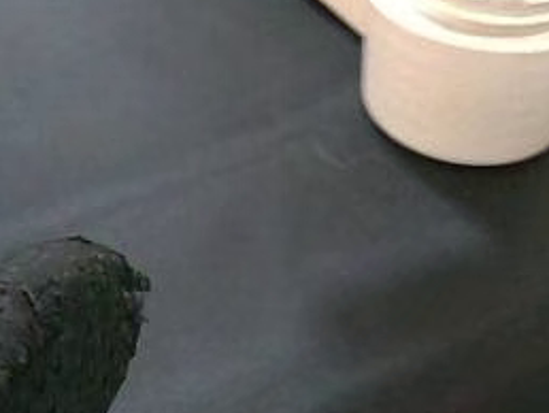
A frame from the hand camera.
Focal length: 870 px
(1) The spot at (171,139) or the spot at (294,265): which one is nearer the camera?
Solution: spot at (294,265)
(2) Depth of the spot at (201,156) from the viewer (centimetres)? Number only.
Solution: 21.1
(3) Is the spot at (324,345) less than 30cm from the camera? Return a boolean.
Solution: True
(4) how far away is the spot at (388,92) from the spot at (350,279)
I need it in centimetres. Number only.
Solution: 4.9
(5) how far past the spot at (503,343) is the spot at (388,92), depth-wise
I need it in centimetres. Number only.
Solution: 3.0
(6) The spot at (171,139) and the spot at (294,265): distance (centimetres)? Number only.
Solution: 5.0
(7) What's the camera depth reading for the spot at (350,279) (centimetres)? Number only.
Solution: 18.4
